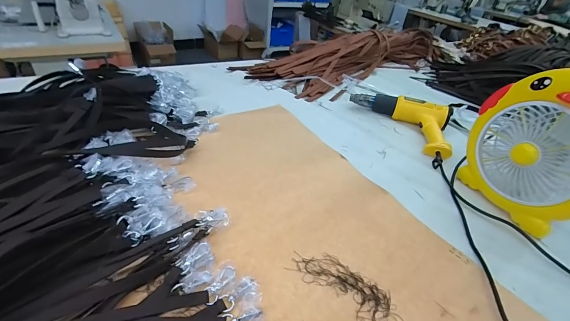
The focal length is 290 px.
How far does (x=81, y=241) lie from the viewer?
1.275 ft

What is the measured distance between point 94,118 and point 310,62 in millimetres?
703

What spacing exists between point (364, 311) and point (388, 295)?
47mm

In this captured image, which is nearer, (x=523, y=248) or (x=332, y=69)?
(x=523, y=248)

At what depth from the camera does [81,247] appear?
0.38 metres

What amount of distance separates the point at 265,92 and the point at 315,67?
0.23 metres

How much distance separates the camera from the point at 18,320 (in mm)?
324

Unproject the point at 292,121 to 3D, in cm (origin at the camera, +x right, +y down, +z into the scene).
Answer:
(2.0, -10.8, 79.2)

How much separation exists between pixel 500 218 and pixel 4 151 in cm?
91.7

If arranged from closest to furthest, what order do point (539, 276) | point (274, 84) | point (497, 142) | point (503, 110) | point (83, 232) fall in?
point (83, 232), point (539, 276), point (503, 110), point (497, 142), point (274, 84)

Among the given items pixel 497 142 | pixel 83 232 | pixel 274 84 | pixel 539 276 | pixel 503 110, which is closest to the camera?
pixel 83 232

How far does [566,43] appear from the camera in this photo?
1.70 m

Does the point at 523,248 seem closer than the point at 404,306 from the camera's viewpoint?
No

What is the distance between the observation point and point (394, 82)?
109.9 cm

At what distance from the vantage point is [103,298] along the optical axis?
0.36m

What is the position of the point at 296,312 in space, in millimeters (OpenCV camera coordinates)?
(15, 202, 383)

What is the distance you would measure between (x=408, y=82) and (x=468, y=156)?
1.869 ft

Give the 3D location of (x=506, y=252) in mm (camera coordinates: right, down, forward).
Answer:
(375, 156, 488)

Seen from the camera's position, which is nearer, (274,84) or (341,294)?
(341,294)

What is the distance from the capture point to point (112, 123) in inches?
24.62

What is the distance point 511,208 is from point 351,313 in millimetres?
400

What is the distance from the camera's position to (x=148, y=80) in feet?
2.34

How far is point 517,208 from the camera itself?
544mm
